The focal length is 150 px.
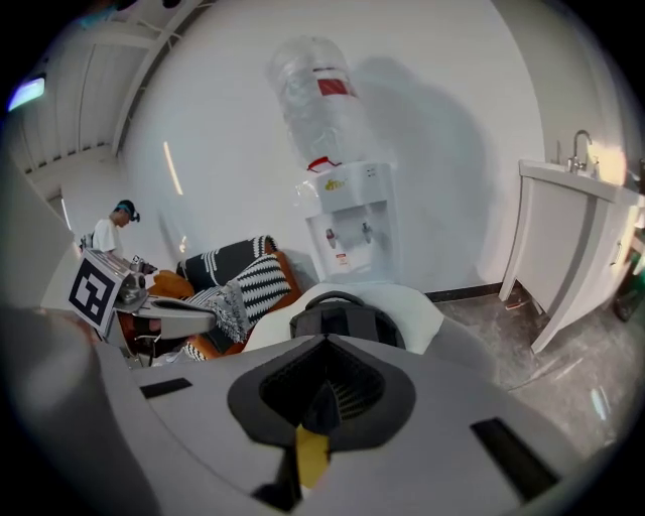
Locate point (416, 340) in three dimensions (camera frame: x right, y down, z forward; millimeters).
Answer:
(230, 205, 330)

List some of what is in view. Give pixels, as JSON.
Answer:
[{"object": "person", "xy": [110, 233]}]

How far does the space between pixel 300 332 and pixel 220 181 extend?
39.81 inches

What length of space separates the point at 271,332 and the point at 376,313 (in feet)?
1.213

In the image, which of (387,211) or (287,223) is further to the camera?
(287,223)

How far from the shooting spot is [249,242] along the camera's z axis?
915 millimetres

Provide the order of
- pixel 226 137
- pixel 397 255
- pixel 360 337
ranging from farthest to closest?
pixel 226 137 > pixel 397 255 > pixel 360 337

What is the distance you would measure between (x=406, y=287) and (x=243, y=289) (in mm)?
611

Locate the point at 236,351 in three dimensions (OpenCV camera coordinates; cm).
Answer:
(-35.2, 35.7, 49.3)

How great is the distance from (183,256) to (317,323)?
182.9 centimetres

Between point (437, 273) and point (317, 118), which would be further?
point (437, 273)

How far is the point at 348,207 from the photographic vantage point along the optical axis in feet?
1.312

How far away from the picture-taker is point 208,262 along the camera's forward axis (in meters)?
1.095

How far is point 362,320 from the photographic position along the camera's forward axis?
31.3cm

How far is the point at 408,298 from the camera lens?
37.1 cm

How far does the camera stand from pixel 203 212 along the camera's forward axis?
948 mm

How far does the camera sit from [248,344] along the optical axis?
1.643 feet

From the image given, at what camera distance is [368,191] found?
367mm
